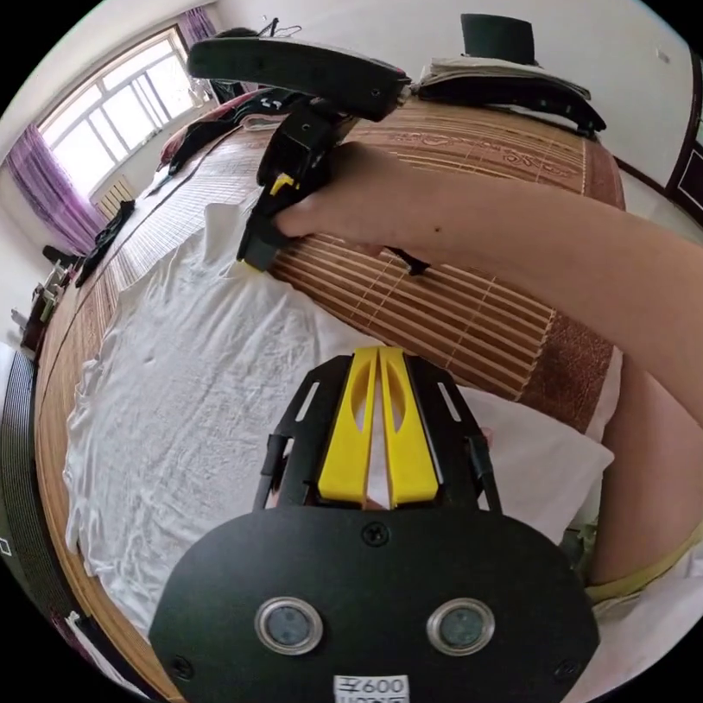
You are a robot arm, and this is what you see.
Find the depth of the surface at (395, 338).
~217 millimeters

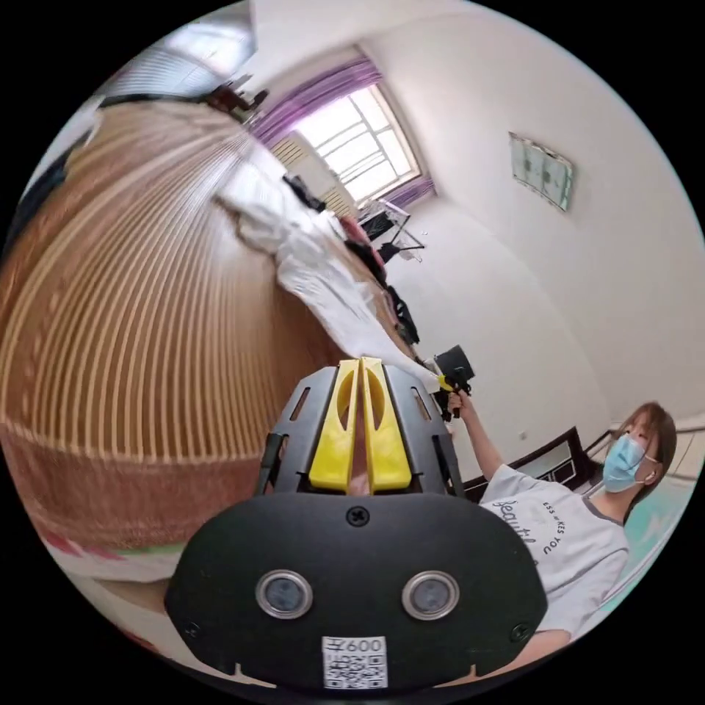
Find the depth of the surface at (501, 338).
~2950 millimeters

